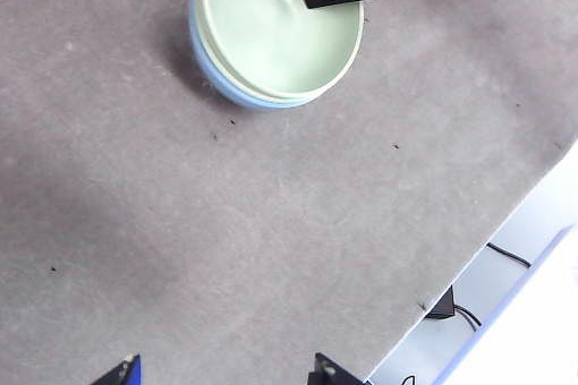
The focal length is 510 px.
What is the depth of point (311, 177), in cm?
49.6
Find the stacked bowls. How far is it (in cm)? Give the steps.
Position in the image: (277, 48)
Opposite edges: (194, 52), (357, 52)
Size in the image = 357 - 194 = 163 px
Physical size ≈ 13.4 cm
Distance = focal length · physical size / size in the image = 510 · 13.4 / 163 = 41.9 cm
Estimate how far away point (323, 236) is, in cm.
48.2
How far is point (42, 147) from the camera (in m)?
0.462
